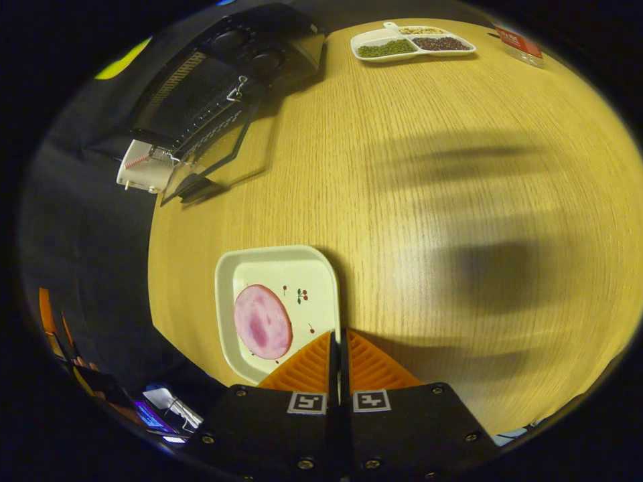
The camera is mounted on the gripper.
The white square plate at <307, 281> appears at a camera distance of 0.159 m.
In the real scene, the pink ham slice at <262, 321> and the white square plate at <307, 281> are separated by 0.065 m, point to point.
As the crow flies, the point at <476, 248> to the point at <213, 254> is 0.269 m.
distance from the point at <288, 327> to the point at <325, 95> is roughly 0.264 m
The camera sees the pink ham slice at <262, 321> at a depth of 0.174 m.
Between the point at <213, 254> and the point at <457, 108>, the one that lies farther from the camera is the point at <213, 254>.
